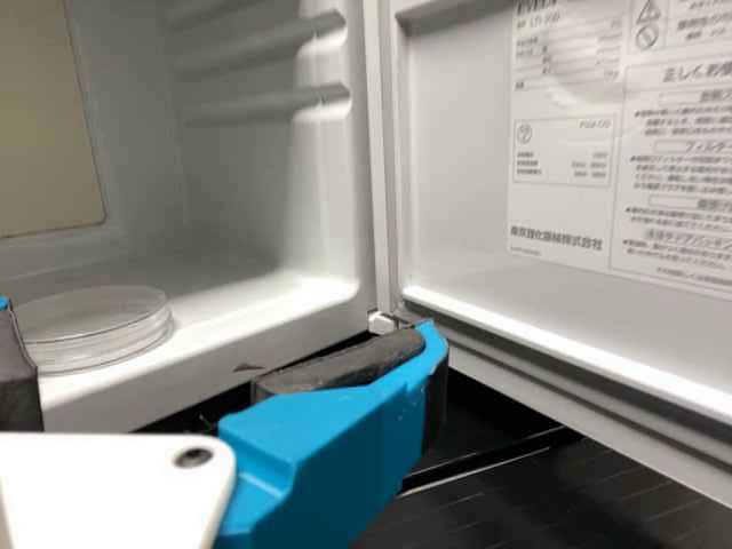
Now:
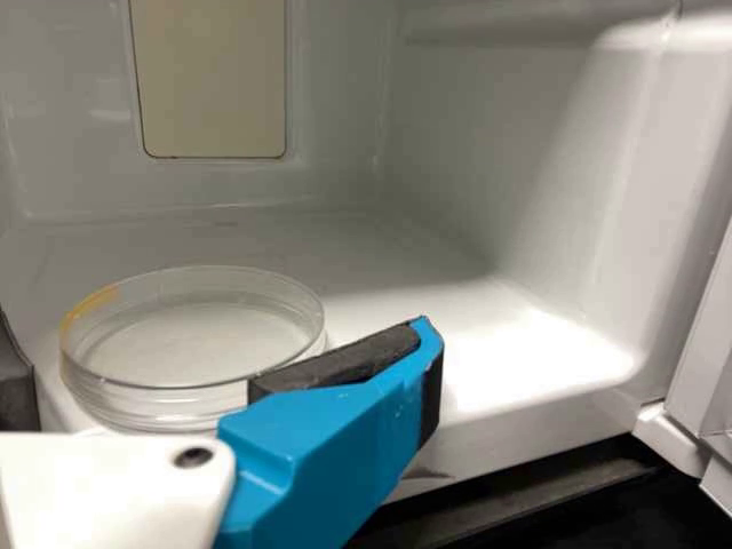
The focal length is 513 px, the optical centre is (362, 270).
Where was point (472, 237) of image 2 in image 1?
[262, 247]
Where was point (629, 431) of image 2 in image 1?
[367, 330]
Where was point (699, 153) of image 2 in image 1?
[347, 169]
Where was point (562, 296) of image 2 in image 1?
[315, 265]
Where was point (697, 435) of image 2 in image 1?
[391, 314]
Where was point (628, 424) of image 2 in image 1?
[364, 326]
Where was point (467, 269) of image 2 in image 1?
[262, 268]
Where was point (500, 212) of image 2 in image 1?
[273, 225]
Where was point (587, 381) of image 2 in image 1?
[331, 302]
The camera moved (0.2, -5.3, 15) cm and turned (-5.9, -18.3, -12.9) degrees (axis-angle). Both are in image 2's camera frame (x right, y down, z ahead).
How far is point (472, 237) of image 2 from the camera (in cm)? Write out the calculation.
Same point in image 1: (262, 247)
Lens distortion: small
With the camera's turn undone = (262, 247) rotated by (5.9, 18.3, 12.9) degrees = (440, 191)
Disparity in y = 191 - 237 = -46 px
Pixels from centre = 191 - 270 = -79 px
Depth = (focal length · move down - pixels from centre · move ahead) / disparity = (513 · (-5.3) - (-79) · 15) / (-46) = (-2718.9 - (-1185)) / (-46) = -1533.9 / (-46) = 33.3 cm
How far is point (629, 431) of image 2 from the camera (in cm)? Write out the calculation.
Same point in image 1: (367, 330)
Lens distortion: small
With the camera's turn undone = (367, 330) rotated by (5.9, 18.3, 12.9) degrees = (527, 297)
Disparity in y = 297 - 431 = -134 px
Pixels from centre = 297 - 270 = 27 px
Depth = (focal length · move down - pixels from centre · move ahead) / disparity = (513 · (-5.3) - 27 · 15) / (-134) = (-2718.9 - 405) / (-134) = -3123.9 / (-134) = 23.3 cm
